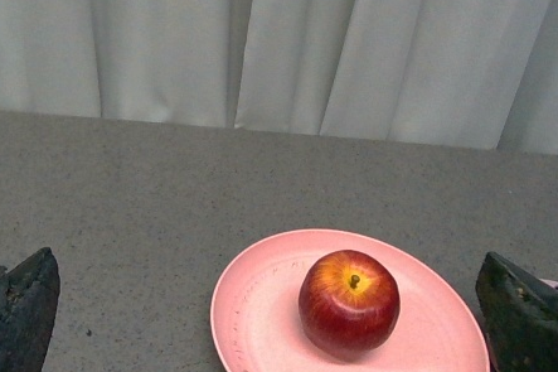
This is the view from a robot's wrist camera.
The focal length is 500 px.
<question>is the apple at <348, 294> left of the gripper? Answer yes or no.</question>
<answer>No.</answer>
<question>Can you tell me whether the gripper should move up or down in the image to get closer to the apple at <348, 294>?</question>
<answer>Down.</answer>
